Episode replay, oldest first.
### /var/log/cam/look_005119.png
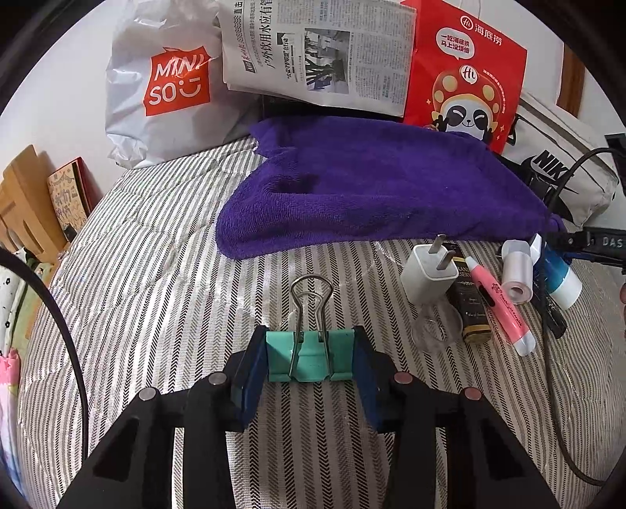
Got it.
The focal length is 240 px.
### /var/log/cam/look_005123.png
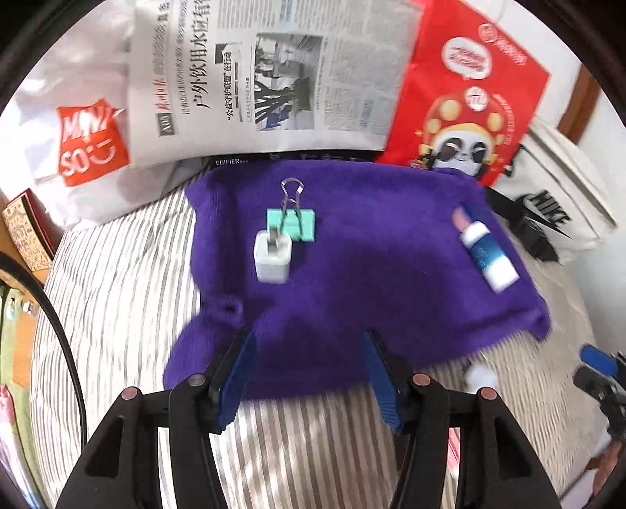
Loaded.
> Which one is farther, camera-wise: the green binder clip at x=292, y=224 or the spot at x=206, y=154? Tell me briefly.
The green binder clip at x=292, y=224.
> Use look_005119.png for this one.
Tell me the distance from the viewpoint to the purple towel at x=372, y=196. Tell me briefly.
Looks like 5.8 inches.
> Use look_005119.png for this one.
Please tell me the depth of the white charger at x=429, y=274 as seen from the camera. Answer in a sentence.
That's 4.8 inches.
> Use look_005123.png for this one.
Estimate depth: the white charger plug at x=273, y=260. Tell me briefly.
About 6.7 inches.
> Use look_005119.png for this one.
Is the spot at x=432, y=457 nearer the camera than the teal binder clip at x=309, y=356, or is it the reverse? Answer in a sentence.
Pretty sure it's the spot at x=432, y=457.
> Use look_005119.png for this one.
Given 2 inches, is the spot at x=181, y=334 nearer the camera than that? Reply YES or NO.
NO.
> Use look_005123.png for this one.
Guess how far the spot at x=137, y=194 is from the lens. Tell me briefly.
Somewhere near 7.9 inches.
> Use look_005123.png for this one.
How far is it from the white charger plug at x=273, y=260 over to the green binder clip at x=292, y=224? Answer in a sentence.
They're about 2.0 inches apart.
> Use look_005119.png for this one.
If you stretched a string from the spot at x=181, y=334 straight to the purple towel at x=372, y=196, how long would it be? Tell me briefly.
Close to 5.7 inches.
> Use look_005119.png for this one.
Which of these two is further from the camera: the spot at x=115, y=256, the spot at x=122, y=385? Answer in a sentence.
It would be the spot at x=115, y=256.
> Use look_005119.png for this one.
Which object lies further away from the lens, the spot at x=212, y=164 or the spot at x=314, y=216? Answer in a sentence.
The spot at x=212, y=164 is the farther one.
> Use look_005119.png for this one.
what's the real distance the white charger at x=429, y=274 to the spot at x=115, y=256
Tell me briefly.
Around 9.4 inches, point to point.
